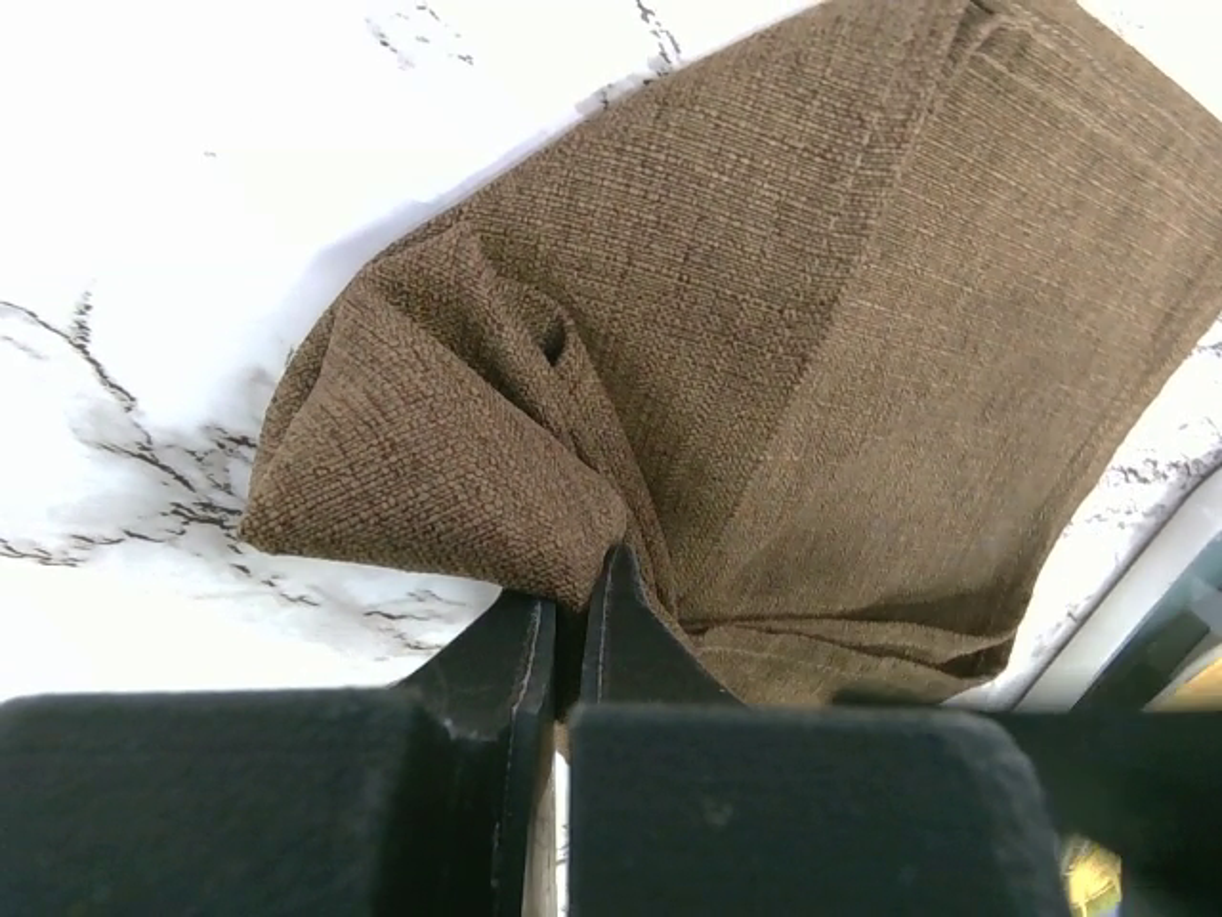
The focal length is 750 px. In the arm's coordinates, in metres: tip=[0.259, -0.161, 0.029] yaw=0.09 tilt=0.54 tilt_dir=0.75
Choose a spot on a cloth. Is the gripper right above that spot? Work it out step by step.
Cloth: at (816, 325)
Spot straight below the gripper: (553, 518)
Error right in the picture ≈ 0.059 m
Error up in the picture ≈ 0.037 m
Picture right, in the arm's axes = (cos(yaw), sin(yaw)) = (cos(0.09), sin(0.09)) = (0.996, 0.090)
Picture up, in the arm's axes = (-sin(yaw), cos(yaw)) = (-0.090, 0.996)
Move = error right * picture right + error up * picture up = 0.059 * (0.996, 0.090) + 0.037 * (-0.090, 0.996) = (0.055, 0.042) m
Goal = tip + move = (0.259, -0.161) + (0.055, 0.042) = (0.314, -0.119) m
Length of the move = sqrt(0.055^2 + 0.042^2) = 0.069 m
Lined up (within 0.02 m)? 0.069 >= 0.02, so no
